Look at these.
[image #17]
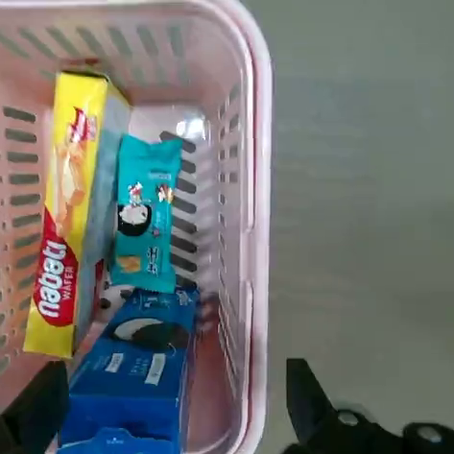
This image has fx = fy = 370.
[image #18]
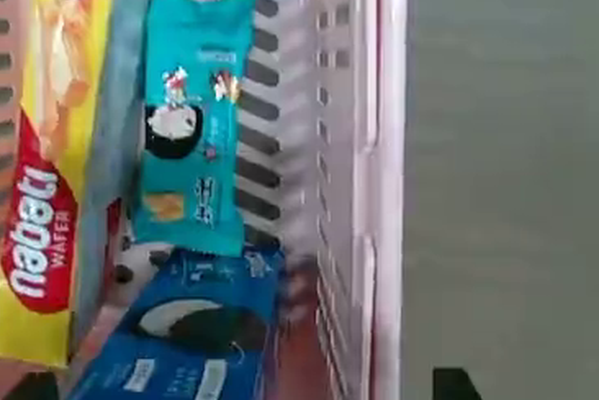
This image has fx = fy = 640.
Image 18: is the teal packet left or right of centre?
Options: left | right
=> left
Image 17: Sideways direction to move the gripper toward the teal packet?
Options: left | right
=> left
